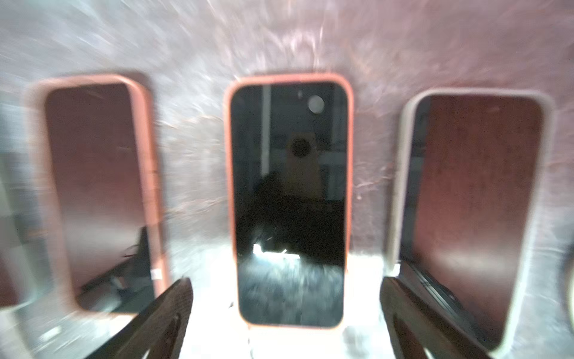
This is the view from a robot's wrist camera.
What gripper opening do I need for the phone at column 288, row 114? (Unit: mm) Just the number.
78
